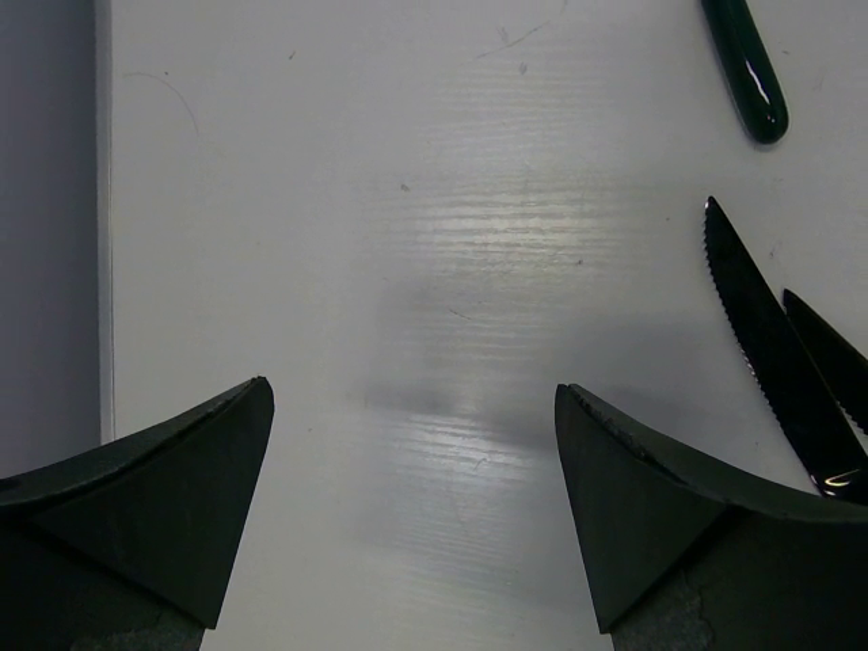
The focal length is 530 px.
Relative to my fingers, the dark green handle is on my right.
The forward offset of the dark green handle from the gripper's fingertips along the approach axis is ninety-nine millimetres.
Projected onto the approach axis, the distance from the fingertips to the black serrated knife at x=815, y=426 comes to eleven millimetres.
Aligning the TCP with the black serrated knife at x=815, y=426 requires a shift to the right.
